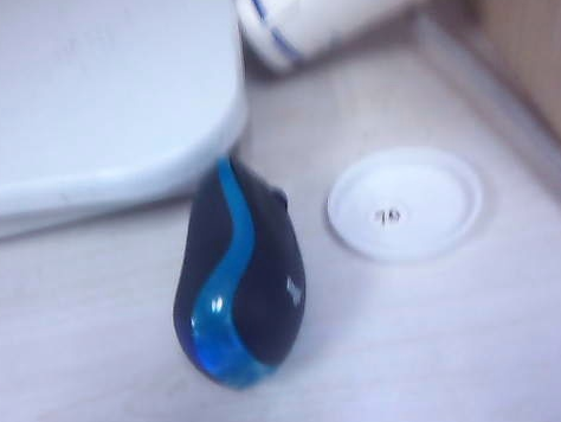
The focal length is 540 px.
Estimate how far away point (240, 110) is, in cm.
24.6
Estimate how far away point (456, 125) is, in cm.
27.2
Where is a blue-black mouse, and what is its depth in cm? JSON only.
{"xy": [238, 275], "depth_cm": 18.3}
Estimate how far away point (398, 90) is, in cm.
30.0
